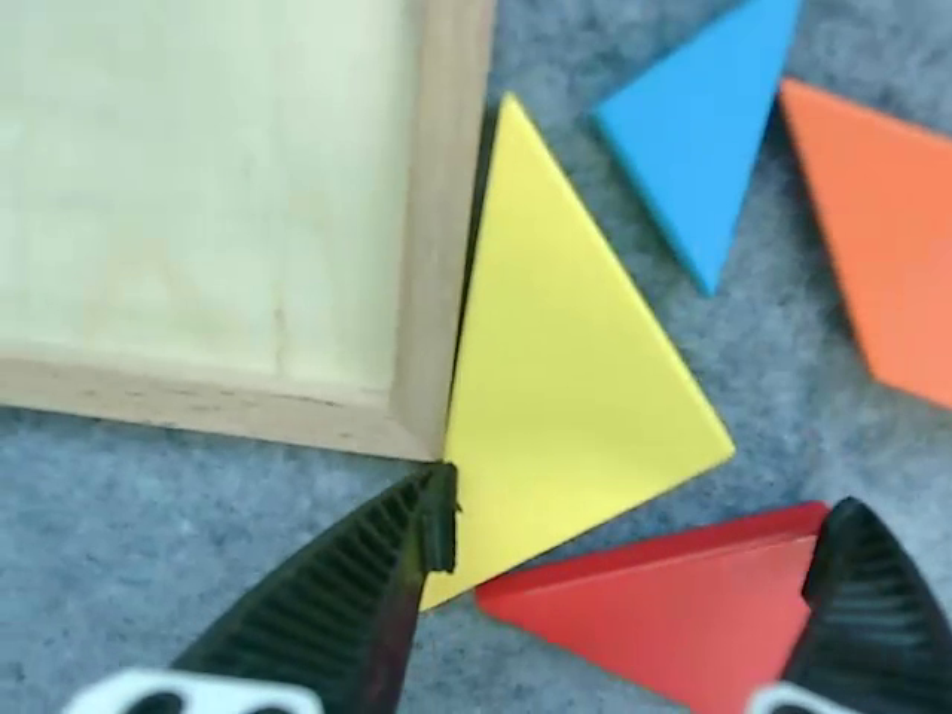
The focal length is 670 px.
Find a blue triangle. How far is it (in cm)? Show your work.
Pixel: (686, 127)
Endpoints: (602, 102), (758, 148)
Apparent span = √((758 − 602)² + (148 − 102)²) = 163 px
Physical span ≈ 2.2 cm
Distance from the camera = focal length × physical span / apparent span = 670 × 2.2 / 163 = 9.0 cm
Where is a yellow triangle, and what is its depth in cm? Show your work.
Pixel: (580, 415)
Endpoints: (460, 351), (697, 385)
Apparent span = √((697 − 460)² + (385 − 351)²) = 239 px
Physical span ≈ 3.8 cm
Distance from the camera = focal length × physical span / apparent span = 670 × 3.8 / 239 = 10.7 cm
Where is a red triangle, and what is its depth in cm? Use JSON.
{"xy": [695, 613], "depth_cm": 12.1}
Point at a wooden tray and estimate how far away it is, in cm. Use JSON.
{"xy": [235, 186], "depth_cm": 10.4}
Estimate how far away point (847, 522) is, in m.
0.101
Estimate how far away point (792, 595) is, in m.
0.118
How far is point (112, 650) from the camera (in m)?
0.143
